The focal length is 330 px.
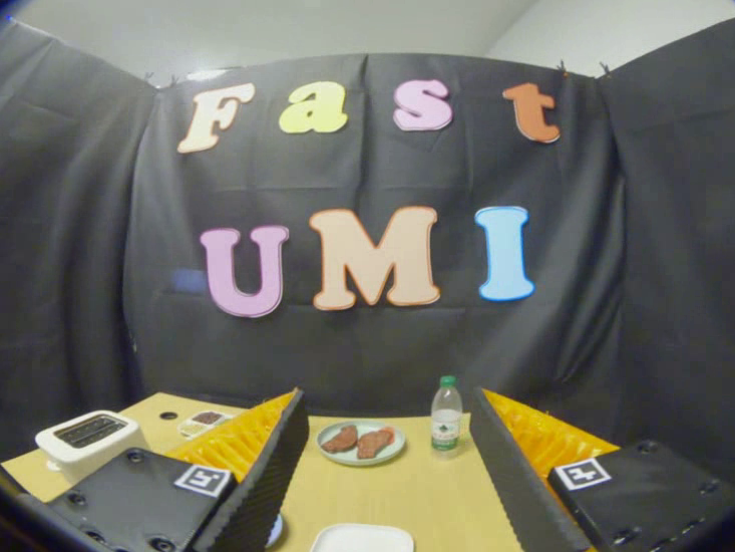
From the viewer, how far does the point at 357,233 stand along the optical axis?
0.904 meters

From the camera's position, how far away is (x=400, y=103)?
2.903ft

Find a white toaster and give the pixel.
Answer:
(88, 441)

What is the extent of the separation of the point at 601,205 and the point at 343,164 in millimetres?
776

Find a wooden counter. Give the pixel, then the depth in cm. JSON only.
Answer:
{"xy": [435, 507], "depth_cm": 43.0}

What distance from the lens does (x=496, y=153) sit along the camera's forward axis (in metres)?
0.848

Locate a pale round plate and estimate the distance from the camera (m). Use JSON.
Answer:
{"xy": [362, 444], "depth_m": 0.650}

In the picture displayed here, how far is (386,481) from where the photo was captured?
20.66 inches

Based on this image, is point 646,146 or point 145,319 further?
point 145,319

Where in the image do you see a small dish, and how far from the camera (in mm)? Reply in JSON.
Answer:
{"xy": [206, 421], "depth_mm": 707}

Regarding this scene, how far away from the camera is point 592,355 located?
80.1 cm

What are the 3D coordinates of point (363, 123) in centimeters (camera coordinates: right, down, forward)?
(-2.0, -52.1, 88.9)

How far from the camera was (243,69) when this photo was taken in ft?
3.130

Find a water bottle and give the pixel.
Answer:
[446, 415]

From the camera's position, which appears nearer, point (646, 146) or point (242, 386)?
point (646, 146)

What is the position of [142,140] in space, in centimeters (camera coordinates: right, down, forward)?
(-90.3, -59.9, 96.2)

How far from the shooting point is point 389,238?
89.5 centimetres

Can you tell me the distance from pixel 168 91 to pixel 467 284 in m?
1.450

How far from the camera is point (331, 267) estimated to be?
3.003 ft

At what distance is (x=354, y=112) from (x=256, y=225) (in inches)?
19.42

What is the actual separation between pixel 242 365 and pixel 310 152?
78.2 cm
